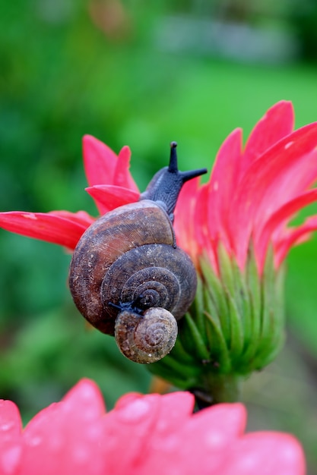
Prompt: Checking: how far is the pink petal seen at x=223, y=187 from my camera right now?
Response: Depth: 17.2 centimetres.

